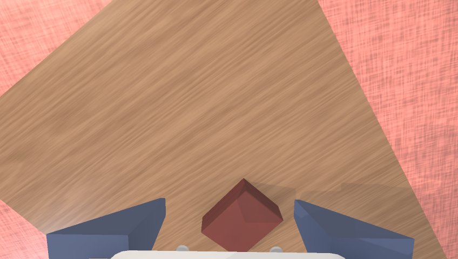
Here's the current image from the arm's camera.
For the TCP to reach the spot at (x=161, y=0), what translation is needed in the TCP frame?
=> left 0.053 m, up 0.140 m and forward 0.060 m
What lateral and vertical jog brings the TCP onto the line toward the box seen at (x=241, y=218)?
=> right 0.010 m and down 0.048 m
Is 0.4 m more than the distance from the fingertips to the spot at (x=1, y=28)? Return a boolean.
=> true
